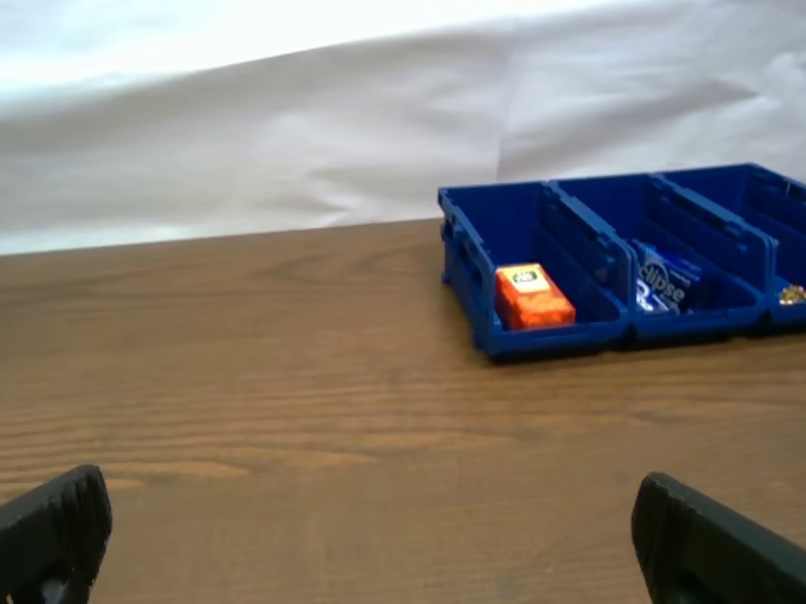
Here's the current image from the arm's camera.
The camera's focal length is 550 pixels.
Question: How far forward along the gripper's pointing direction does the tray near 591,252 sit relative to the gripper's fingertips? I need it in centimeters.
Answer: 31.6 centimeters.

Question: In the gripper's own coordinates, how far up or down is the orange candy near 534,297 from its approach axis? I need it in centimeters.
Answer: Down by 9.6 centimeters.

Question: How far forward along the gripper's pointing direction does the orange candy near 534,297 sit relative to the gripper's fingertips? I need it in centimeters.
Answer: 28.6 centimeters.

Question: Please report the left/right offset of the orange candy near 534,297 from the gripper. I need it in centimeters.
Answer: Right by 10.6 centimeters.

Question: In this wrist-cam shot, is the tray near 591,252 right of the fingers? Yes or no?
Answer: Yes.

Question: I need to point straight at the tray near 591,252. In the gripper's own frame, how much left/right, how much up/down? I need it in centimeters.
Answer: Right by 15.1 centimeters, down by 7.2 centimeters.

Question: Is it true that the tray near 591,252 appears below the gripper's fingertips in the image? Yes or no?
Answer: No.

